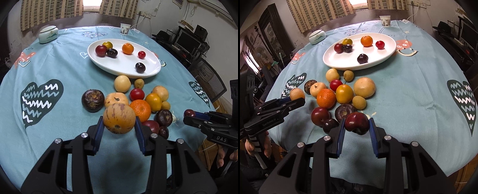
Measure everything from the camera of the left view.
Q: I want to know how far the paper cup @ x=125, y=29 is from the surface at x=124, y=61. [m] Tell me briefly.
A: The distance separating the paper cup @ x=125, y=29 and the surface at x=124, y=61 is roughly 0.388 m.
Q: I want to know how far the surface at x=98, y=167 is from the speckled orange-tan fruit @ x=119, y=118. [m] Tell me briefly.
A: The distance separating the surface at x=98, y=167 and the speckled orange-tan fruit @ x=119, y=118 is roughly 0.091 m.
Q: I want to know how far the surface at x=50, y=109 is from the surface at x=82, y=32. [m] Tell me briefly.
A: The distance separating the surface at x=50, y=109 and the surface at x=82, y=32 is roughly 0.554 m.
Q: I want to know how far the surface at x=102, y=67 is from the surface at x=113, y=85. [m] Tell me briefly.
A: The distance separating the surface at x=102, y=67 and the surface at x=113, y=85 is roughly 0.052 m.
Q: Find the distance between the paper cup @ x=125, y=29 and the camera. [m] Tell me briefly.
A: From the lens, the paper cup @ x=125, y=29 is about 0.500 m away.
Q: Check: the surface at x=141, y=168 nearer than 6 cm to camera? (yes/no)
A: no
